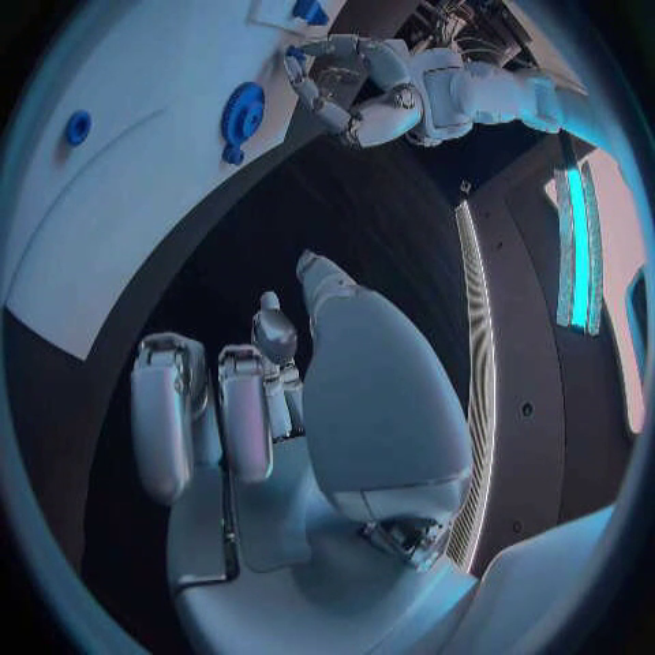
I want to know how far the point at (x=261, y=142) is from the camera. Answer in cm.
21.7 centimeters
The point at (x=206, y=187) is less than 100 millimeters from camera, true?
no
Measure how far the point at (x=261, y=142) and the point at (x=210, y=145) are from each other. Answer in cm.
11.6 centimeters
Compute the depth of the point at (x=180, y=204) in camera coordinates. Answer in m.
0.143 meters
